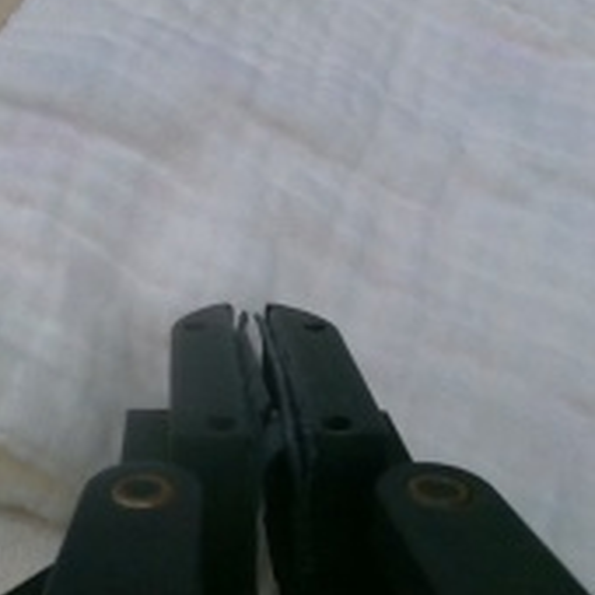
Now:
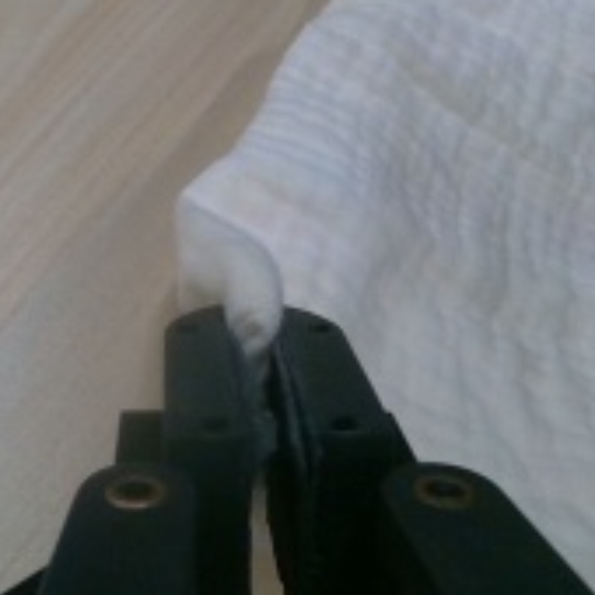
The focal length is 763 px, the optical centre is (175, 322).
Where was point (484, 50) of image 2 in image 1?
out of view
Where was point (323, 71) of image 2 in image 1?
out of view
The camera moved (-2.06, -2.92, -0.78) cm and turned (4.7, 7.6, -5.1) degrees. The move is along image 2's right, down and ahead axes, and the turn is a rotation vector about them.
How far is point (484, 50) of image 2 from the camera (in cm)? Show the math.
Match in image 1: out of view, so can't triangulate
Estimated depth: about 20.8 cm
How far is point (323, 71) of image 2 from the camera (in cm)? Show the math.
Match in image 1: out of view, so can't triangulate
Estimated depth: about 18.3 cm
